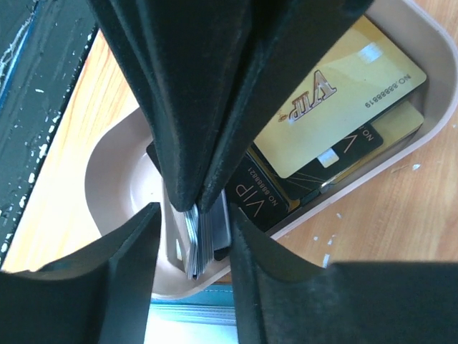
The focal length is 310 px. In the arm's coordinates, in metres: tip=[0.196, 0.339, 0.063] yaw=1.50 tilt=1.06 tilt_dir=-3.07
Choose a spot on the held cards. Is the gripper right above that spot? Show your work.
Held cards: pixel (198, 247)
Spot straight below the gripper: (213, 214)
Error right in the picture: about 0.012 m (measured in the arm's xy plane; from this camera angle, the point appears left of the landing spot)
Error up in the picture: about -0.015 m
Picture right, in the arm's axes = (cos(yaw), sin(yaw)) = (cos(1.50), sin(1.50)) = (0.071, 0.997)
Picture up, in the arm's axes = (-sin(yaw), cos(yaw)) = (-0.997, 0.071)
Move = error right * picture right + error up * picture up = 0.012 * (0.071, 0.997) + (-0.015) * (-0.997, 0.071) = (0.016, 0.011) m
Goal = tip + move = (0.196, 0.339) + (0.016, 0.011) = (0.212, 0.350) m
Distance to move = sqrt(0.016^2 + 0.011^2) = 0.019 m
Lined up (within 0.02 m)? 0.019 < 0.02, so yes
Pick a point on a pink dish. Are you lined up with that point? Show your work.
Pink dish: pixel (449, 72)
Spot straight below the gripper: (213, 214)
Error right in the picture: about 0.115 m
Error up in the picture: about 0.058 m
Picture right, in the arm's axes = (cos(yaw), sin(yaw)) = (cos(1.50), sin(1.50)) = (0.071, 0.997)
Picture up, in the arm's axes = (-sin(yaw), cos(yaw)) = (-0.997, 0.071)
Move = error right * picture right + error up * picture up = 0.115 * (0.071, 0.997) + 0.058 * (-0.997, 0.071) = (-0.050, 0.119) m
Goal = tip + move = (0.196, 0.339) + (-0.050, 0.119) = (0.146, 0.458) m
Distance to move = sqrt((-0.050)^2 + 0.119^2) = 0.129 m
Lined up (within 0.02 m)? 0.129 >= 0.02, so no
